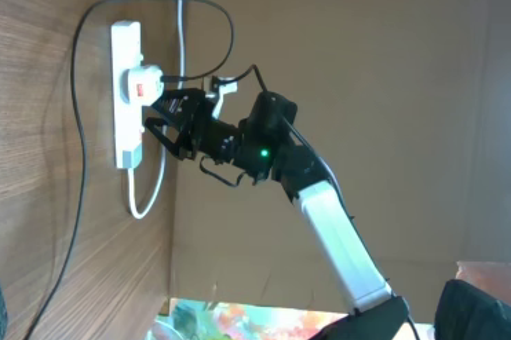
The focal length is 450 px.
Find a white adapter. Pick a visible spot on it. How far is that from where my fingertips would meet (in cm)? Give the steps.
Where the fingertips would meet: at (223, 300), depth ≈ 9.5 cm
White adapter: at (137, 86), depth ≈ 59.5 cm
Forward = object depth - fingertip depth = 59.5 - 9.5 = 50.0 cm
Right of the fingertips ≈ -12.1 cm
Down from the fingertips ≈ -10.8 cm
Distance = sqrt(forward^2 + right^2 + down^2) = sqrt(50.0^2 + (-12.1)^2 + (-10.8)^2) = 52.6 cm
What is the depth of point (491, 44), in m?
0.924
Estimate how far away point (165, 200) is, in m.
0.942
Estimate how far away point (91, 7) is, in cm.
50.1
